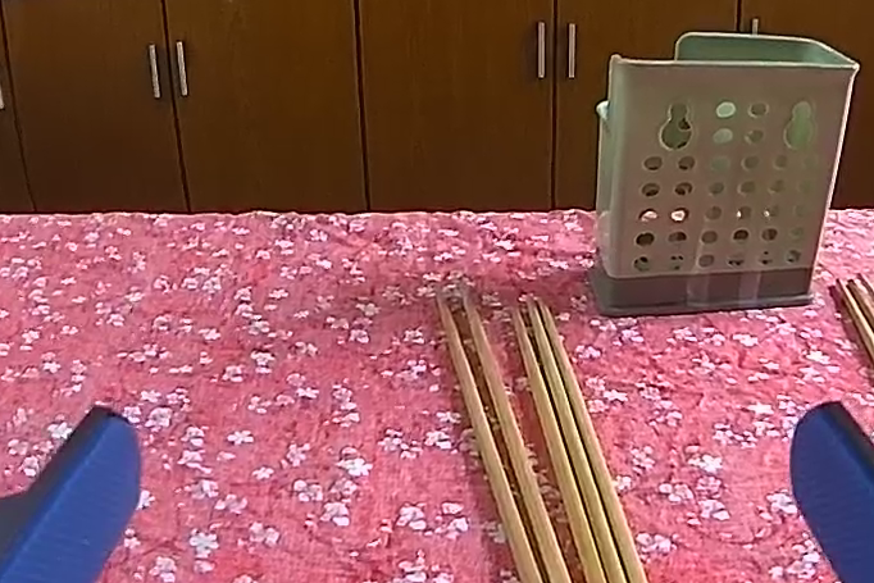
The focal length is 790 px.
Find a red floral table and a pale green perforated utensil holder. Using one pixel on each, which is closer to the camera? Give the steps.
Red floral table: at (242, 411), depth ≈ 34.9 cm
Pale green perforated utensil holder: at (720, 176), depth ≈ 39.8 cm
Compare the depths: 34.9 < 39.8
Closer to the camera: red floral table
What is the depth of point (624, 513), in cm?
28.3
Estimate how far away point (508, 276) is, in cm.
47.2
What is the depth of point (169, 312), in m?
0.43
